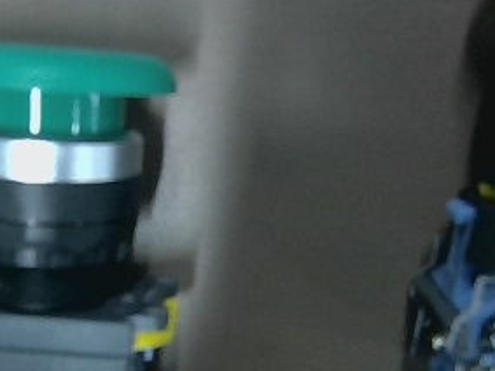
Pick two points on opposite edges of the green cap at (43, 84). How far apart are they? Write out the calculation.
Actual size ≈ 1.2 cm
Endpoints: (40, 135), (47, 46)
Size in the image = √((47 - 40)² + (135 - 46)²) = 89 px
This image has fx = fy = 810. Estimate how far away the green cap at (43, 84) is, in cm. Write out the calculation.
Distance = focal length · actual size / size in the image = 810 · 1.2 / 89 = 10.9 cm
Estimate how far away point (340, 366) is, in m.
0.152
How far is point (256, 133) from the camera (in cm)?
14.3
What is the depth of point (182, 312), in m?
0.151
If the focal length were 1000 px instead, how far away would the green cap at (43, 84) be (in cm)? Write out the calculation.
Distance = focal length · actual size / size in the image = 1000 · 1.2 / 89 = 13.5 cm
